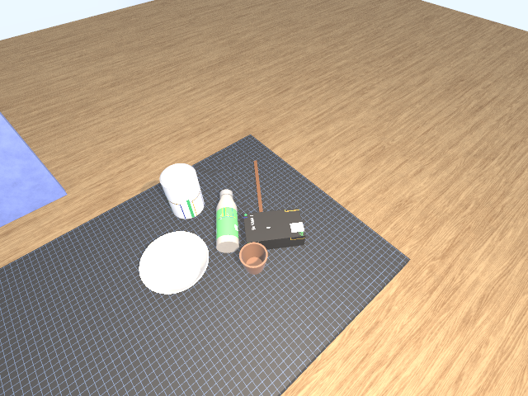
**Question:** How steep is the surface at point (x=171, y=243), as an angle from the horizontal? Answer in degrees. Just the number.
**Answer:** 60

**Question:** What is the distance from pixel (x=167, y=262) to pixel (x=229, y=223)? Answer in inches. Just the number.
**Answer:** 5.9

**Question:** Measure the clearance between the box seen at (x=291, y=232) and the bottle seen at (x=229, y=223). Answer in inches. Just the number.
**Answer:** 0.5

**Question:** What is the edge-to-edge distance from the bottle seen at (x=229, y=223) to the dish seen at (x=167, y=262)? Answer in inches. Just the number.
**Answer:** 0.7

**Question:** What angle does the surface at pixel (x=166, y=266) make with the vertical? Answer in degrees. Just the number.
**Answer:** 90

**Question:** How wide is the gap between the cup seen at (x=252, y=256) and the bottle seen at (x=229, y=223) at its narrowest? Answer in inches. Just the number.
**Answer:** 0.8

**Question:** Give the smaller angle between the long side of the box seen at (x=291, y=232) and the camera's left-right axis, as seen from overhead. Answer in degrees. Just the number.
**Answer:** 8

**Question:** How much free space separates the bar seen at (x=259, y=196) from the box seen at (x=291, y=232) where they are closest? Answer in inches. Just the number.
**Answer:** 0.7

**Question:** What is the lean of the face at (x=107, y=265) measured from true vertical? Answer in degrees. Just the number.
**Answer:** 90

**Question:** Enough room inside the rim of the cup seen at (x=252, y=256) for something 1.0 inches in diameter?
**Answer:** Yes

